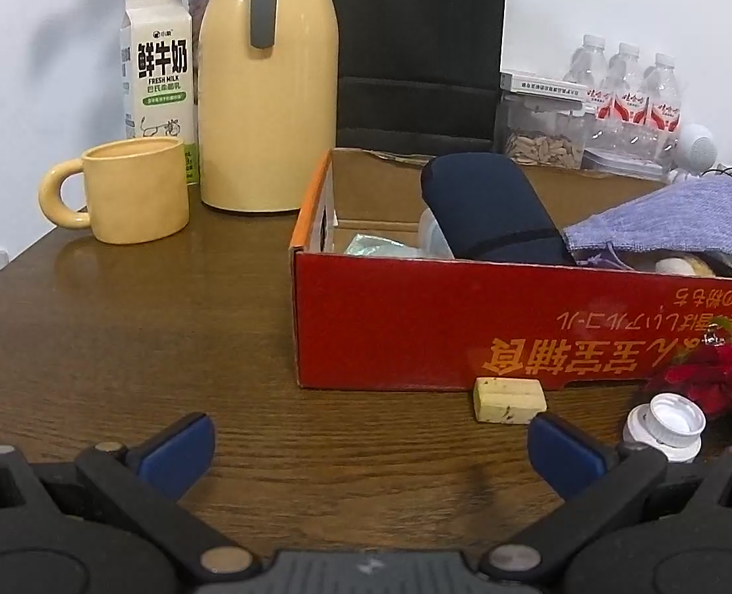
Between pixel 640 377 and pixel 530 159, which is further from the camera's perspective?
pixel 530 159

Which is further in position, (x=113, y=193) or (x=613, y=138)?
(x=613, y=138)

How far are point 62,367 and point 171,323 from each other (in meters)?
0.072

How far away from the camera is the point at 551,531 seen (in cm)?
6.5

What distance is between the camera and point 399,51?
0.517 metres

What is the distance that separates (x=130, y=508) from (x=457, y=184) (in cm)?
24.0

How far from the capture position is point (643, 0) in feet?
1.825

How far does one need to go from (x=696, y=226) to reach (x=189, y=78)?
19.83 inches

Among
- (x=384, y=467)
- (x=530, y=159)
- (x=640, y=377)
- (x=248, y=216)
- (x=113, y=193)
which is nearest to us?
(x=384, y=467)

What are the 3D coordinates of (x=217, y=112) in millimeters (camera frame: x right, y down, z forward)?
(-136, -168, 414)

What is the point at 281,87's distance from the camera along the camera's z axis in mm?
401

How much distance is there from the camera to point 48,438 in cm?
18.3

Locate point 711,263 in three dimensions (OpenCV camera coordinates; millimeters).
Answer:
(208, -20, 243)

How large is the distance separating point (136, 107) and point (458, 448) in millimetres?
478

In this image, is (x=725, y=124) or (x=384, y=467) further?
(x=725, y=124)

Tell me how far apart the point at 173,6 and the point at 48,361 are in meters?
0.429

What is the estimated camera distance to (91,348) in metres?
0.248

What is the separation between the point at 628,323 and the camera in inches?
8.28

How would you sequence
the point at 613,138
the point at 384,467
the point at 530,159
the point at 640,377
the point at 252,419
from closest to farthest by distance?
1. the point at 384,467
2. the point at 252,419
3. the point at 640,377
4. the point at 530,159
5. the point at 613,138

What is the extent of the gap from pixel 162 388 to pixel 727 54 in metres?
0.907

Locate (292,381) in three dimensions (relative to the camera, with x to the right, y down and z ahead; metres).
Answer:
(-0.035, 0.041, 0.234)

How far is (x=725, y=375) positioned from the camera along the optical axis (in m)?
0.184

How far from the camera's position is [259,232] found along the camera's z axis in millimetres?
410
